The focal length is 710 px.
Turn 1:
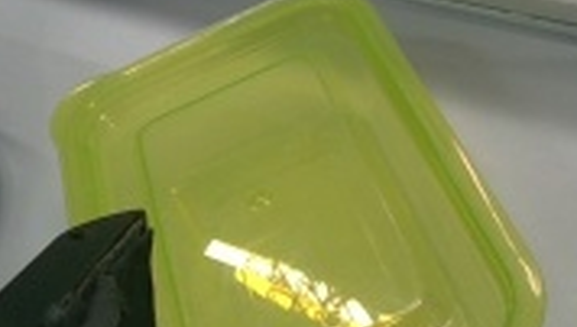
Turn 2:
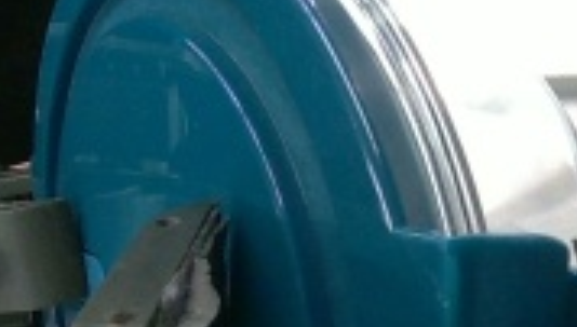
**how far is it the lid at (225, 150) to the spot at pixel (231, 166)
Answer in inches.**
About 0.1 inches

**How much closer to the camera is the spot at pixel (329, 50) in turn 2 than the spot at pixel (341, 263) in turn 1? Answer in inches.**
4.0 inches

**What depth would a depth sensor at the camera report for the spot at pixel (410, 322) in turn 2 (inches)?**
About 2.9 inches

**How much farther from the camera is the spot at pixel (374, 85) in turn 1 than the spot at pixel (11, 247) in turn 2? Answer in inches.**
2.3 inches

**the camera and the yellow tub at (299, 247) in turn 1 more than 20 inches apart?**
No

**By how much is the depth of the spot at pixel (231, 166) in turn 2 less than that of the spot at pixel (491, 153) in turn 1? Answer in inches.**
5.5 inches

